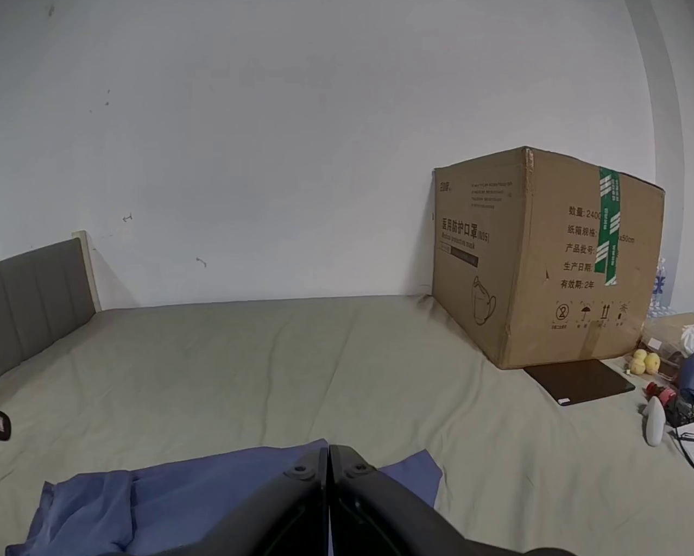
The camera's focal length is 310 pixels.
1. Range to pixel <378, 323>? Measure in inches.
Close to 35.9 inches.
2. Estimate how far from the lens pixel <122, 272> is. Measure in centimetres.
The camera is 111.6 centimetres from pixel <122, 272>.
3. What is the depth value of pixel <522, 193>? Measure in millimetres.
I'd say 554 millimetres.
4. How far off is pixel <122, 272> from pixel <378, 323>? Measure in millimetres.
1099 millimetres or so.
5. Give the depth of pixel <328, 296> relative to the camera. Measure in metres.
I'd say 1.202 metres.
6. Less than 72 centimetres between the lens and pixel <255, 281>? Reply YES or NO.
NO
